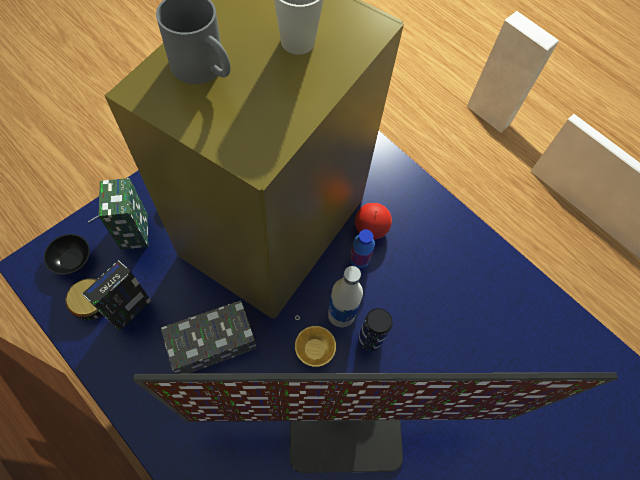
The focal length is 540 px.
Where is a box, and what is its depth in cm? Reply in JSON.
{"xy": [117, 295], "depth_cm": 104.0}
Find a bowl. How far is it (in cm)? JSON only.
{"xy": [315, 346], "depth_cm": 114.3}
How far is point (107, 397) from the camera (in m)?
1.082
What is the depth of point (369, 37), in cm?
81.2
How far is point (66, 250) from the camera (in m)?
1.211
